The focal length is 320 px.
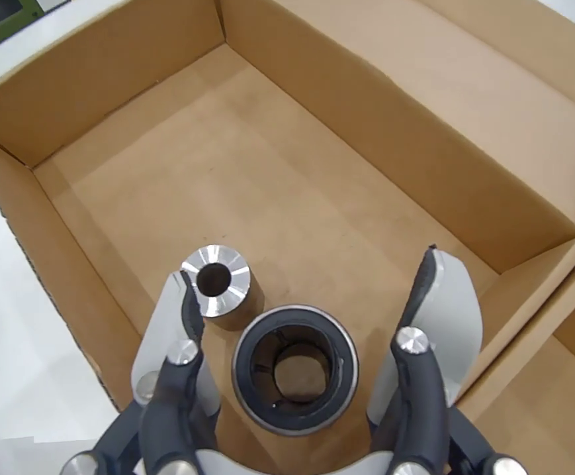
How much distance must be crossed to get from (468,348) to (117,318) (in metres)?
0.19

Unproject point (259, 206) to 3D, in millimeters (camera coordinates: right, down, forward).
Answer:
(-22, -21, 233)

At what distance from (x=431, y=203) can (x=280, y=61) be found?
6.27 inches

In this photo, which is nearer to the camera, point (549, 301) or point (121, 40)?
point (549, 301)

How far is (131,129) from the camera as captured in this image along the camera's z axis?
0.27 m

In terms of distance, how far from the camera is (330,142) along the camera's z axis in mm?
251

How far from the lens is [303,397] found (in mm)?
176

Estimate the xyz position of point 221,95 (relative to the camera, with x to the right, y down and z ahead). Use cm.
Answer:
(-5.7, -11.8, 28.1)

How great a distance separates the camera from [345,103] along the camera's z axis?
0.23 metres

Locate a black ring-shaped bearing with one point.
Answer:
[257,395]

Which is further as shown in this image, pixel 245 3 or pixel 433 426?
pixel 245 3

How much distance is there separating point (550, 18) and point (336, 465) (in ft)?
1.36

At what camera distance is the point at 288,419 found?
0.11 m

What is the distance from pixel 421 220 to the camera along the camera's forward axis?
21.6 centimetres

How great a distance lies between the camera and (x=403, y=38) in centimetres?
23.2

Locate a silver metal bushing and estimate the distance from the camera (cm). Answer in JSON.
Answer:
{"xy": [227, 303], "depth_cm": 15.5}

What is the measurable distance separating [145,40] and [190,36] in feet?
0.12

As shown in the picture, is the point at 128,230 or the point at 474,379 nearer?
the point at 474,379

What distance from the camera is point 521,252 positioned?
17.0cm
